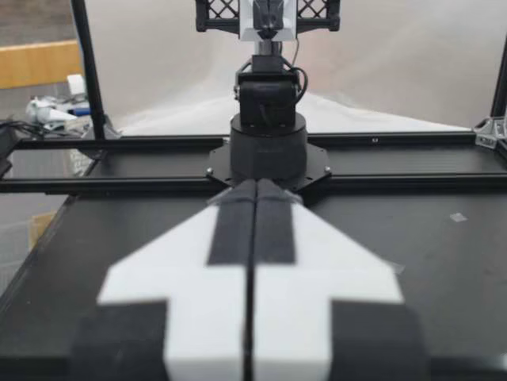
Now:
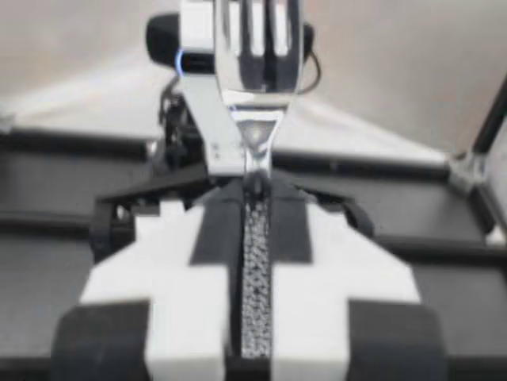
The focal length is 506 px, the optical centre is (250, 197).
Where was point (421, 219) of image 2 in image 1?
[453, 167]
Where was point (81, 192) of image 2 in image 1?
[178, 169]
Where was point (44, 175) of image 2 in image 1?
[149, 161]
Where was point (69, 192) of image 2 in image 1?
[169, 169]
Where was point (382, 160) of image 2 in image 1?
[415, 133]
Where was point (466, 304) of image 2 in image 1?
[496, 212]
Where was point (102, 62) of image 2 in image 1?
[185, 88]
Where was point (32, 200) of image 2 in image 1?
[142, 175]
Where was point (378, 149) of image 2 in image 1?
[411, 129]
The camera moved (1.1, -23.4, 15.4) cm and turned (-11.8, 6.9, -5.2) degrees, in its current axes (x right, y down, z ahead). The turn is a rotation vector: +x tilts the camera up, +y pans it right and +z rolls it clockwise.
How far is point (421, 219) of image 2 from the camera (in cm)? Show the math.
In image 1: (453, 167)
Lens distortion: small
Corrected for the turn = (453, 167) rotated by (11.8, -6.9, 5.2) degrees = (397, 79)
Disparity in y = 79 - 219 = -140 px
Pixels from centre = 79 - 197 = -118 px
Depth = (focal length * move down - pixels from centre * move ahead) / disparity = (506 * (-23.4) - (-118) * 15.4) / (-140) = (-11840.4 - (-1817.2)) / (-140) = -10023.2 / (-140) = 71.6 cm
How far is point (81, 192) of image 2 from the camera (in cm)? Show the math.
In image 1: (178, 169)
Lens distortion: small
Corrected for the turn = (178, 169) rotated by (11.8, -6.9, 5.2) degrees = (119, 50)
Disparity in y = 50 - 192 = -142 px
Pixels from centre = 50 - 197 = -147 px
Depth = (focal length * move down - pixels from centre * move ahead) / disparity = (506 * (-23.4) - (-147) * 15.4) / (-142) = (-11840.4 - (-2263.8)) / (-142) = -9576.6 / (-142) = 67.4 cm
